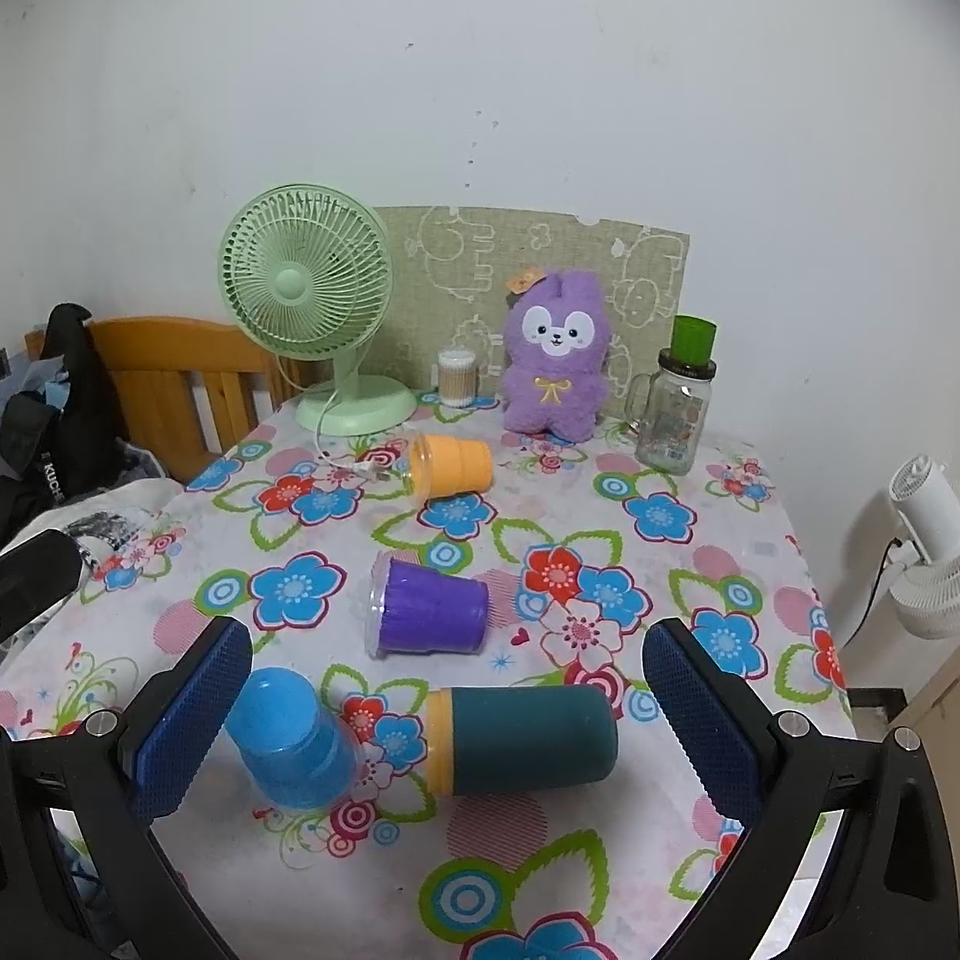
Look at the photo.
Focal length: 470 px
Query: When the wrist drifts left in the image from above the purple plush toy, is it going toward or away from the blue cup seen at (294,738)? Answer in JSON.
Result: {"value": "toward"}
Query: If the photo were cut along a vertical line running between the green desk fan and the purple plush toy, which piece would hold the green desk fan, the right or left one? Answer in JSON.
Result: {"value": "left"}
Query: Camera's view: is leftward or rightward the way to push the blue cup seen at (294,738) so it ends up touching the orange cup seen at (452,465)? Answer in JSON.
Result: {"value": "rightward"}
Query: If this image were split down the middle into two tiles, which tile would hold the green desk fan, left or right? Answer in JSON.
Result: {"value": "left"}
Query: Which would a lidar pulse from the camera bounce back from sooner: the green desk fan or the purple cup seen at (431,605)? Answer in JSON.
Result: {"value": "the purple cup"}
